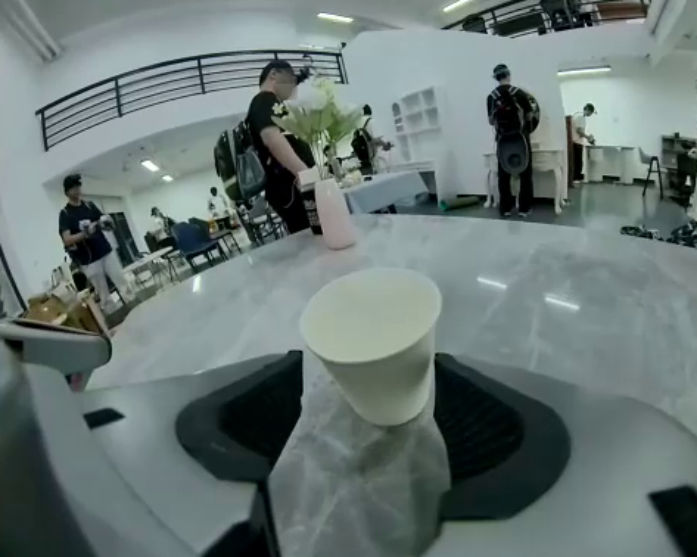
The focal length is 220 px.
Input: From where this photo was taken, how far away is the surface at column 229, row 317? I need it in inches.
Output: I'd estimate 11.1 in.
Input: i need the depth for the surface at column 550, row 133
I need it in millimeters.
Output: Its depth is about 1801 mm.
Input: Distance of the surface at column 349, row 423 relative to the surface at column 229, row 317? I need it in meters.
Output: My estimate is 0.221 m.
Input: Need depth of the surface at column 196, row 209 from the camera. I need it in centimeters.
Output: Approximately 431.6 cm.
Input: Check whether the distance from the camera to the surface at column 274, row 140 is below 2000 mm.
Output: Yes.
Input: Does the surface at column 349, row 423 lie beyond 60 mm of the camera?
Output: Yes.
